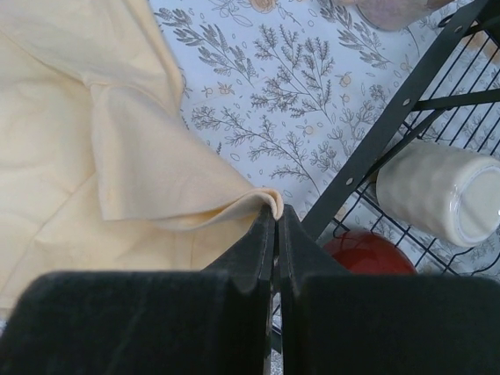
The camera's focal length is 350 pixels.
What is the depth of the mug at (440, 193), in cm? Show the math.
True size ≈ 7.9 cm
Edges: (426, 232), (458, 148)
Size in pixels = √((458 - 426)² + (232 - 148)²) = 90 px
Depth = focal length · true size / size in pixels = 350 · 7.9 / 90 = 30.7 cm
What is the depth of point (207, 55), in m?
0.33
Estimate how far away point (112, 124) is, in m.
0.23
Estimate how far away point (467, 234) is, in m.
0.29
